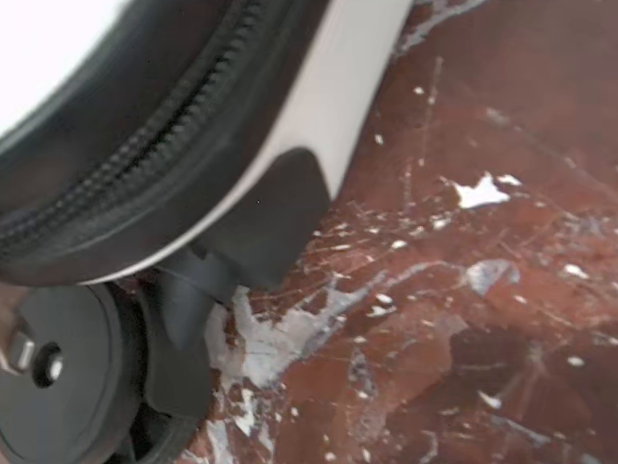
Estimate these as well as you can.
Say whether the point at (497, 198) sits closer to the lens than the point at (91, 262) does. (yes/no) Answer: no
I'd like the distance from the camera to the point at (560, 274). Measure in centimetres. Just the number. Answer: 17.4
In this picture, how far from the camera is the point at (439, 363)? Measure in centimetres. Just the number. Answer: 17.0
In terms of distance to the camera, which is greater: the point at (219, 202) or the point at (95, 294)? Answer: point at (95, 294)
What is the depth value of the point at (2, 14)? Measure in centimetres. Just the number. Answer: 6.6
Distance of the point at (439, 363) relative to the point at (219, 202)? Measure in centimetres. Just the number. Answer: 9.6
